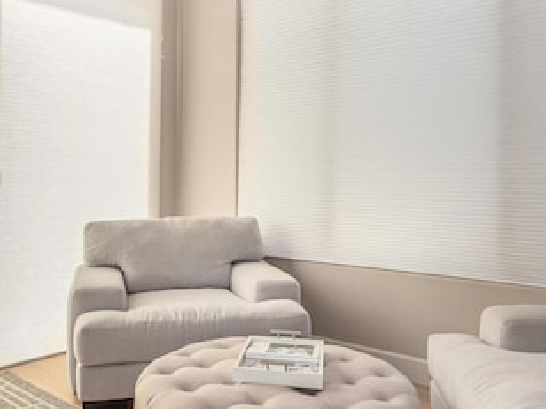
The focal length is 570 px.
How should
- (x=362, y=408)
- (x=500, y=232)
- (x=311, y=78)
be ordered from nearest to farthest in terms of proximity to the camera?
(x=362, y=408) → (x=500, y=232) → (x=311, y=78)

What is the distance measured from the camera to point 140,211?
12.5 feet

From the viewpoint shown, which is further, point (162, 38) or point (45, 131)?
point (162, 38)

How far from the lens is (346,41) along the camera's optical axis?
10.7ft

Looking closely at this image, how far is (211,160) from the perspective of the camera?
3.87m

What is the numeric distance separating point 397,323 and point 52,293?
1.94 meters

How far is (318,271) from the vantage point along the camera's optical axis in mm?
3438

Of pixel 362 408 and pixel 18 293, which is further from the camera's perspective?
pixel 18 293

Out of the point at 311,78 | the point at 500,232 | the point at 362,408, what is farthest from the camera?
the point at 311,78

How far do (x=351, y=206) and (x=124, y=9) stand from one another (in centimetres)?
194

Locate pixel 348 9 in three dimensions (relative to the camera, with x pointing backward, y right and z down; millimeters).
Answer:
(-3237, 414, -1104)

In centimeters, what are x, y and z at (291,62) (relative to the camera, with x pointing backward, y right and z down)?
(-347, 10, -87)

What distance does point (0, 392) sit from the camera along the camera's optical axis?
2.71 metres

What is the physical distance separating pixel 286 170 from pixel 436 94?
99cm

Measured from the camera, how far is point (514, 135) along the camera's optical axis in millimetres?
2776

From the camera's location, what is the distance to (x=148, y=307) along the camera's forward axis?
105 inches

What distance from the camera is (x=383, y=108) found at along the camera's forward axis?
313cm

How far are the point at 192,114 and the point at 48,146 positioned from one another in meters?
1.11

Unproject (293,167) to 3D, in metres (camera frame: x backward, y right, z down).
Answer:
(-3.49, 0.11, -0.23)

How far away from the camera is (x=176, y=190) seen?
409 cm

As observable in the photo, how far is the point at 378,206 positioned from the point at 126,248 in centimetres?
139

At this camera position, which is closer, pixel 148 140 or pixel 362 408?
pixel 362 408

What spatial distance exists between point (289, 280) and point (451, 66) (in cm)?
134
